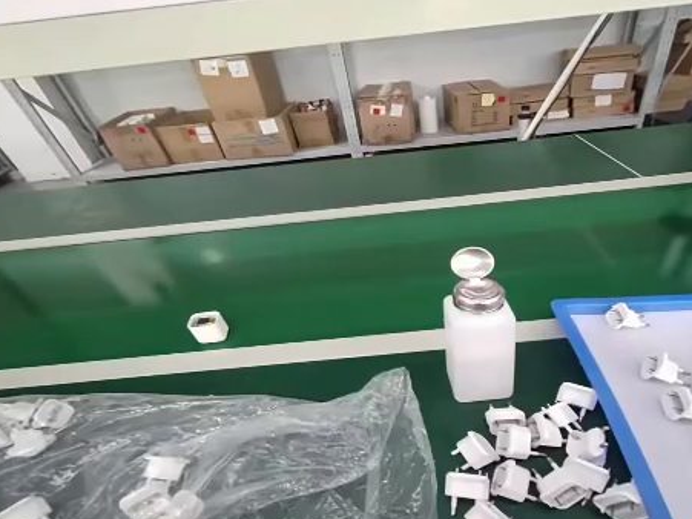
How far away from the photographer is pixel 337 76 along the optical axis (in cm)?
306.8

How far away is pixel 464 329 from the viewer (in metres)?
0.390

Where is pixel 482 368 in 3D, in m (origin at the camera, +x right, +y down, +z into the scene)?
(0.122, 0.129, 0.413)

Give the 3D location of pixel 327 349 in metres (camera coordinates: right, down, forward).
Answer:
(-0.019, 0.133, 0.530)

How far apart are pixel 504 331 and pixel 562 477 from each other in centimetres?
15.3

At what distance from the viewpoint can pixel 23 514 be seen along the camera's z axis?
1.357ft

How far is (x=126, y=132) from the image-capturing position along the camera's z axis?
11.040ft

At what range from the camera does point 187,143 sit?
3.244 m

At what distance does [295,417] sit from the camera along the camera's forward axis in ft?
1.311

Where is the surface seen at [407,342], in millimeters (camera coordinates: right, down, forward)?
(69, 124, 525)

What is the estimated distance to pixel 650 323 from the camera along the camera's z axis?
0.492m

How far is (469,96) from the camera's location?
3.150 metres

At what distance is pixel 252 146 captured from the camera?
3.213 m
